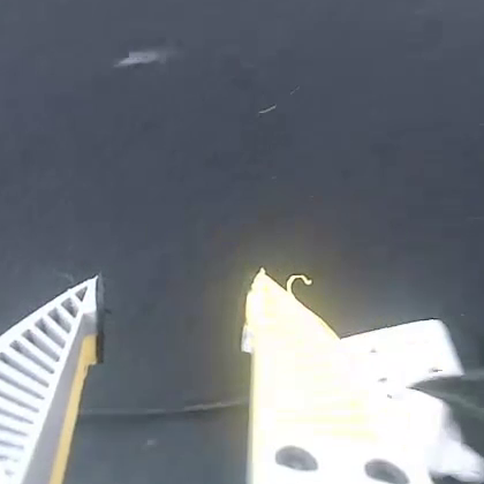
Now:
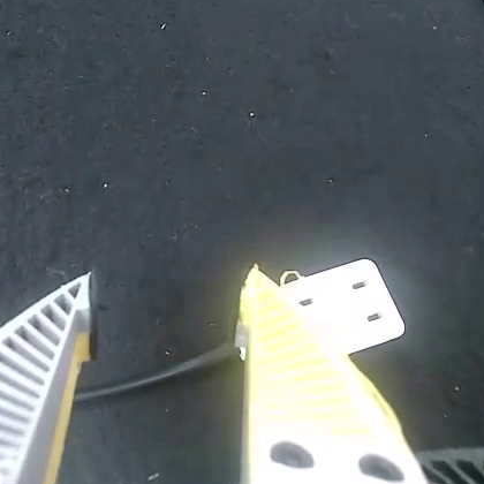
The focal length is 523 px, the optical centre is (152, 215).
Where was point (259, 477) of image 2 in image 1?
on the gripper
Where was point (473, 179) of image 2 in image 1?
out of view
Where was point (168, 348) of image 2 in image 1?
hidden
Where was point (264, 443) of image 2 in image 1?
on the gripper
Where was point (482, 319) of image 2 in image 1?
out of view
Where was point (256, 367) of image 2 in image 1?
on the gripper
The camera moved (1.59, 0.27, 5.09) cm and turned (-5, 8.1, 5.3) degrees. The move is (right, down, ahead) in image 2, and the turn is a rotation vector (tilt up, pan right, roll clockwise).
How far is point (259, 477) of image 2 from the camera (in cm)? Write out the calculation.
Same point in image 1: it moves with the camera, so can't triangulate
Estimated depth ≈ 7.4 cm
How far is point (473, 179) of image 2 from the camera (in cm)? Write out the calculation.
Same point in image 1: out of view, so can't triangulate
Estimated depth ≈ 23.5 cm
